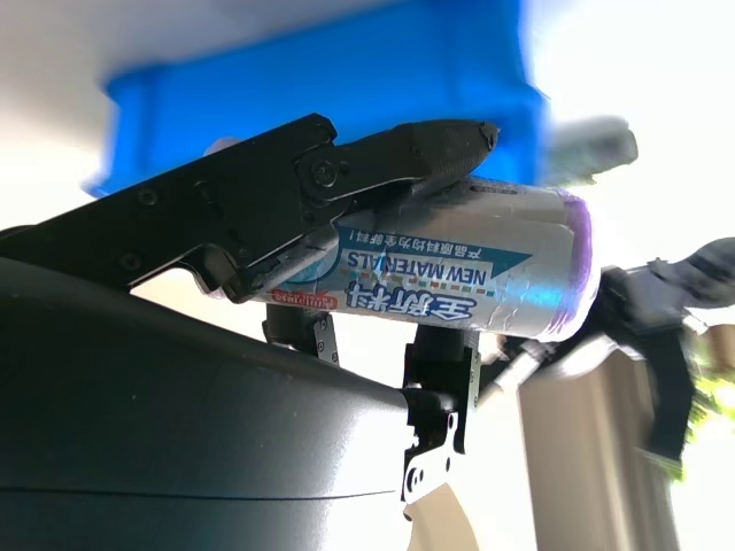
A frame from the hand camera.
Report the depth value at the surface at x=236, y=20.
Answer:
Roughly 22.2 centimetres.
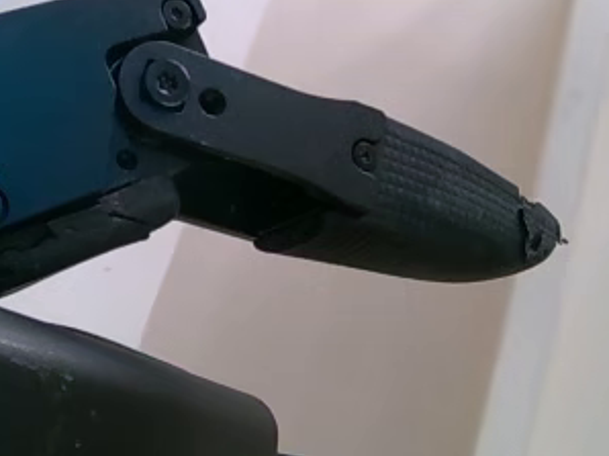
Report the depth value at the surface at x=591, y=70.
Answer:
Roughly 72.4 centimetres.
